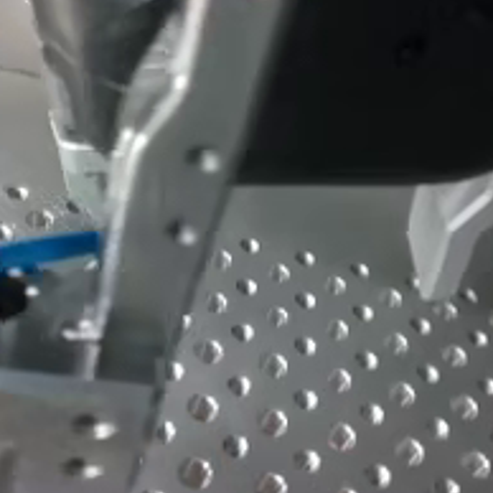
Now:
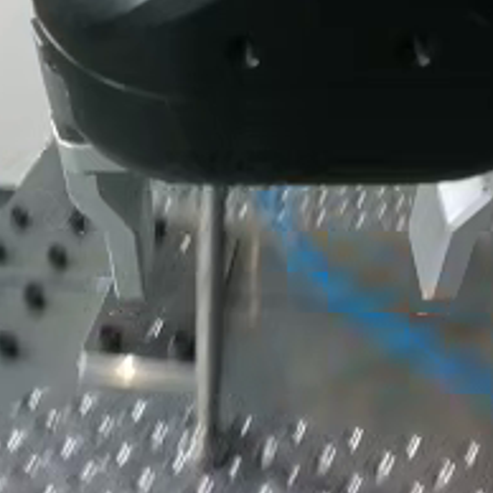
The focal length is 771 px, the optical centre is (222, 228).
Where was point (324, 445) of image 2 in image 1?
out of view
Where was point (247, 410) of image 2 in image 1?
out of view
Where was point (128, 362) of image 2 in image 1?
out of view
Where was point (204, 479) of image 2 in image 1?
out of view
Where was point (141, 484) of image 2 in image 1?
out of view
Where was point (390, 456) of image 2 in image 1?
out of view
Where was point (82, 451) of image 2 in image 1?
out of view
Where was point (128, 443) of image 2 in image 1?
out of view
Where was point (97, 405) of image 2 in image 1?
out of view
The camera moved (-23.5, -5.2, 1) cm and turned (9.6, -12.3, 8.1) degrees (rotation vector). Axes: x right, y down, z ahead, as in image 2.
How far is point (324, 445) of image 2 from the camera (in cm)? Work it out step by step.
In image 1: out of view, so can't triangulate
Depth: about 27.4 cm
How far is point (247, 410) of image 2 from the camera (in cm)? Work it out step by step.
In image 1: out of view, so can't triangulate
Depth: about 28.8 cm
